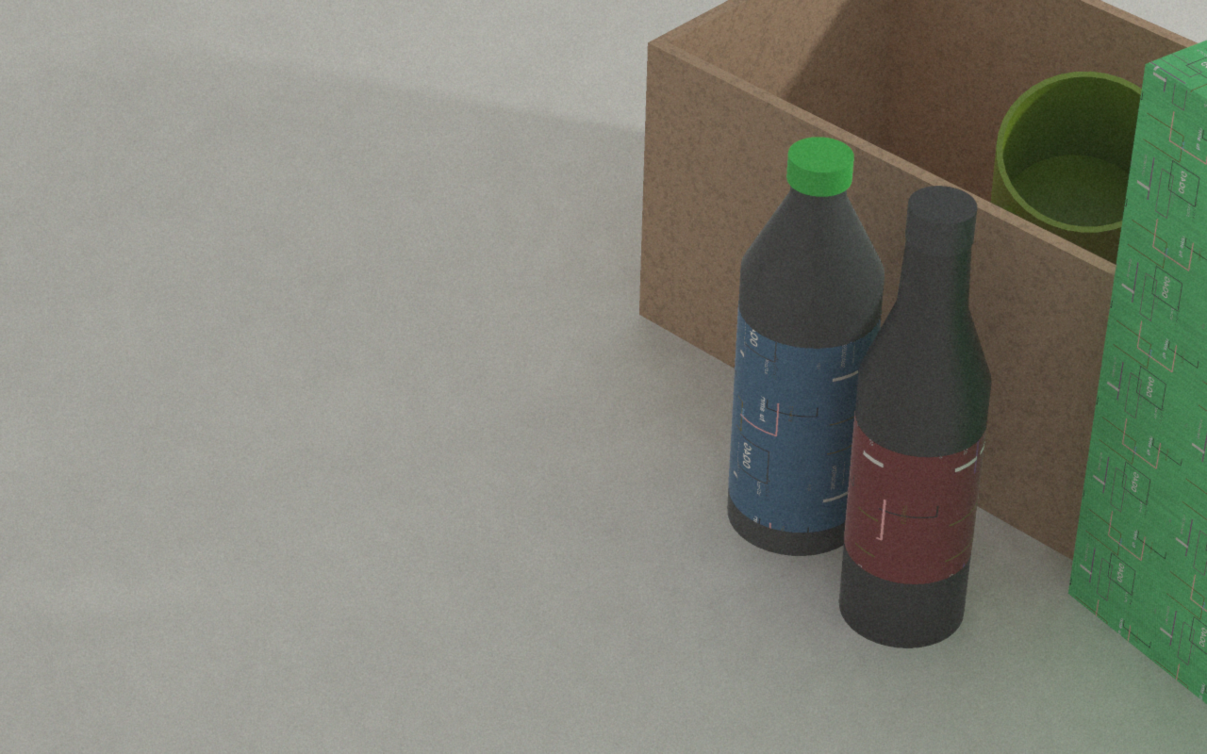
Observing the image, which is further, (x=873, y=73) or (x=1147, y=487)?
(x=873, y=73)

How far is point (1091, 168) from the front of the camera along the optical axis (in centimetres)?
155.8

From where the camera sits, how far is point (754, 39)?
62.80 inches

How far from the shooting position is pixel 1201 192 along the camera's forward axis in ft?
4.209

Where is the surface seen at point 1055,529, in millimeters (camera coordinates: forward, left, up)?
(1483, -221, -74)

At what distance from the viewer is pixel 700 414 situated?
157.2cm

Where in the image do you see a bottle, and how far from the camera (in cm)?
(918, 440), 135.6 cm

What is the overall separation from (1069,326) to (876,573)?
0.146 m

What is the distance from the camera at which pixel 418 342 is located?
1.617 metres

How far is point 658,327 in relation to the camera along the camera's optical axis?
5.355 feet

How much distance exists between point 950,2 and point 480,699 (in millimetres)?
497

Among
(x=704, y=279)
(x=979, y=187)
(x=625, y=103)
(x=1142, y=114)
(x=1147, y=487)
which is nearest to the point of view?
(x=1142, y=114)

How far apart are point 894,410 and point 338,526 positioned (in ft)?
0.992

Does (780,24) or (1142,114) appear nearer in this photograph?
(1142,114)

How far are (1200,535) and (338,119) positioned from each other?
25.41 inches

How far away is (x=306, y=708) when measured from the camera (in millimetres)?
1390

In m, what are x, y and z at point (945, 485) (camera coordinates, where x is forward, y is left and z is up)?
(1.373, -0.155, -0.049)

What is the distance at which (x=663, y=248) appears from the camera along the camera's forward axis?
1.602m
